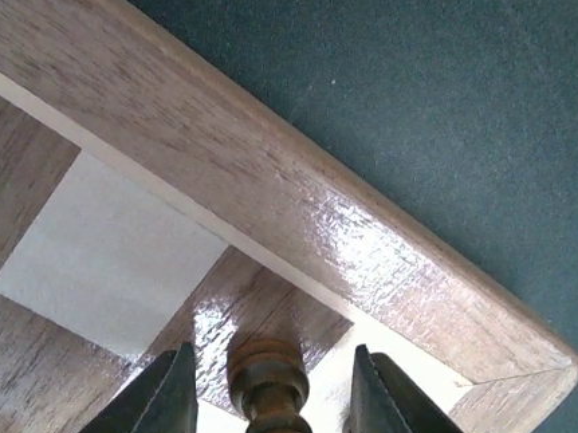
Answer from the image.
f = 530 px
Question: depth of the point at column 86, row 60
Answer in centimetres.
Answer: Looks like 7.9 centimetres.

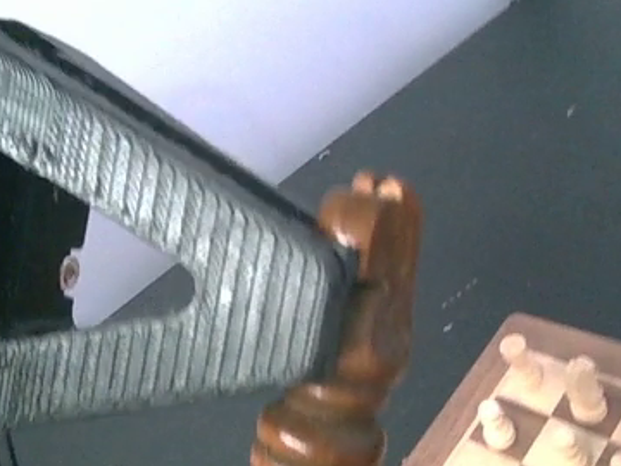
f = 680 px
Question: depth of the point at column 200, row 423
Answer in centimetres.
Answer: Looks like 47.3 centimetres.

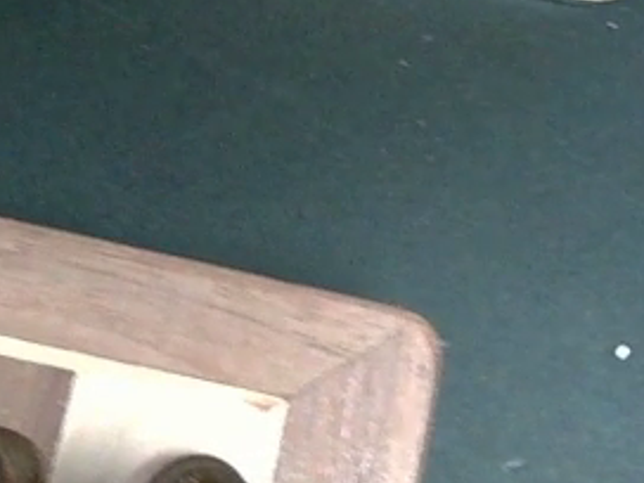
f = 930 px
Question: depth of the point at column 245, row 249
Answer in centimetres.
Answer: Looks like 17.3 centimetres.

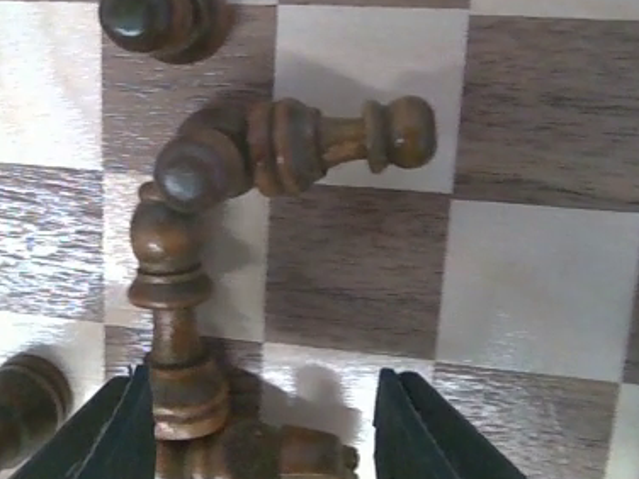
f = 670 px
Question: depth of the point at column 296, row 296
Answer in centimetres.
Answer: Looks like 12.0 centimetres.

